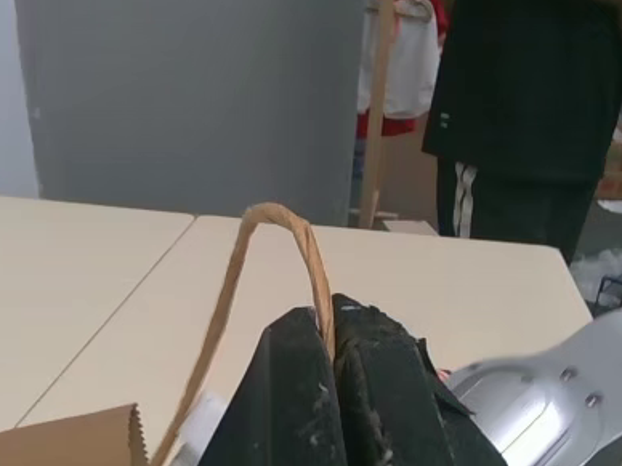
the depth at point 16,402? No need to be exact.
381 mm

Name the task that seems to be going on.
Gripping a paper bag by its handle

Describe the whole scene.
Black gripper fingers are closed around a looped brown handle above a pale tabletop, with a piece of brown paper or card at the lower left. A silvery, rounded object is at the lower right. Behind the table are a large grey panel, a wooden post, and some white, red and dark fabric.

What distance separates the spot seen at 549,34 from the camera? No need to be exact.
924 mm

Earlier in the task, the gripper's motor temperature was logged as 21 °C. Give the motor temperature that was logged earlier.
21 °C

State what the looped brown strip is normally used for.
Carrying a bag

